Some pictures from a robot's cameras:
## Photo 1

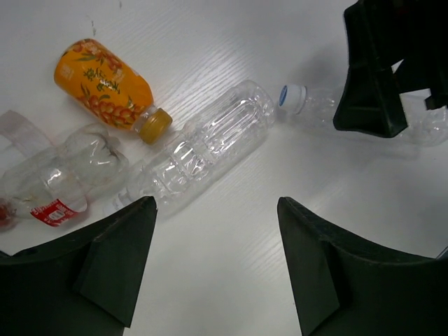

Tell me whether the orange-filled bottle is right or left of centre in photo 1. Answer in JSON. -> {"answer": "left"}
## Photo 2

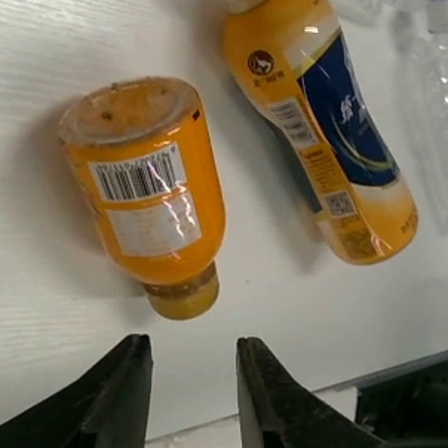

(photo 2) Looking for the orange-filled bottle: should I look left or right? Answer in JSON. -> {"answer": "left"}
